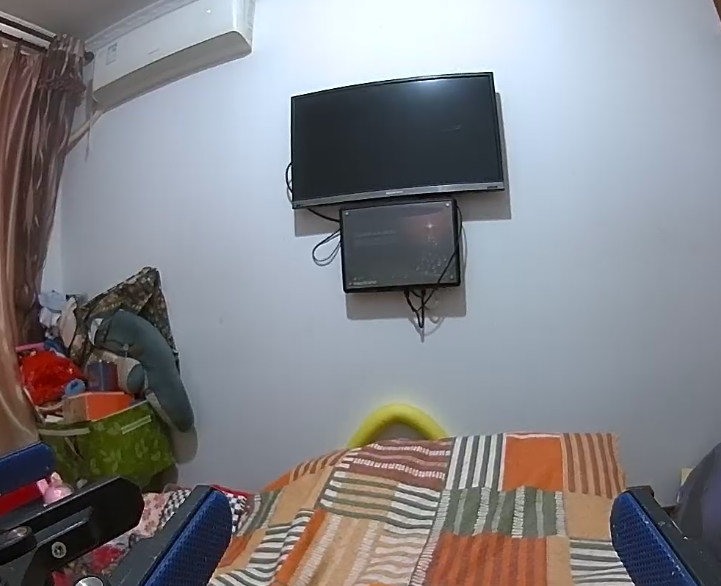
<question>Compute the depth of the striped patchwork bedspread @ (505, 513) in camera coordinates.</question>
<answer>The striped patchwork bedspread @ (505, 513) sits about 63.1 centimeters away.</answer>
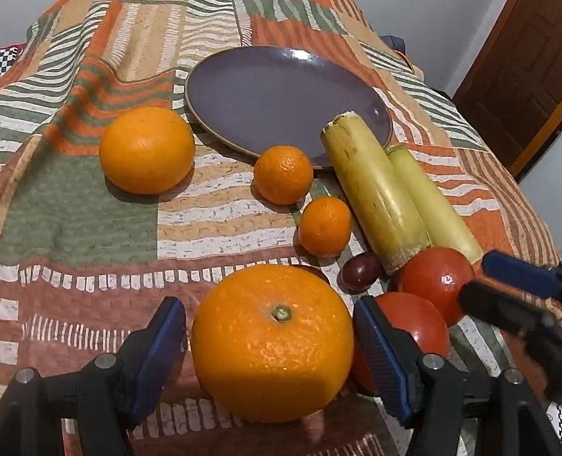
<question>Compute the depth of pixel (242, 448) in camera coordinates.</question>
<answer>Pixel (242, 448) sits about 9.9 centimeters away.</answer>
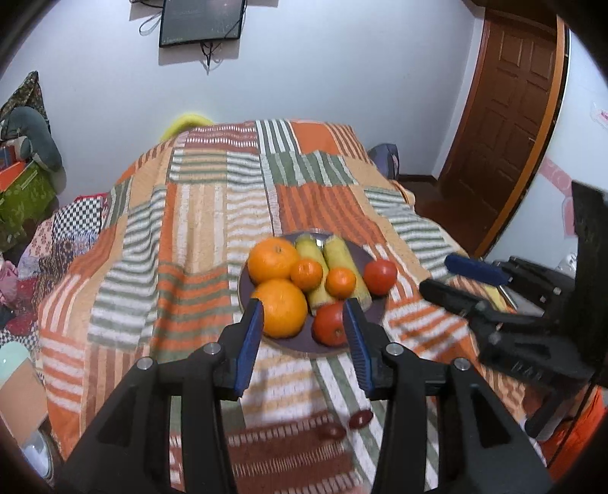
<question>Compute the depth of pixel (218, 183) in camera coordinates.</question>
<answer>Pixel (218, 183) sits about 41.4 centimeters away.</answer>
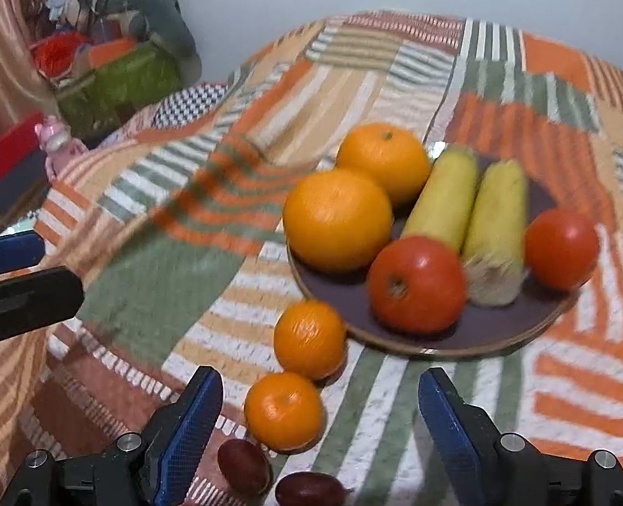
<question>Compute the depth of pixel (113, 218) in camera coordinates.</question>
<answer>Pixel (113, 218) sits about 29.8 centimeters away.</answer>
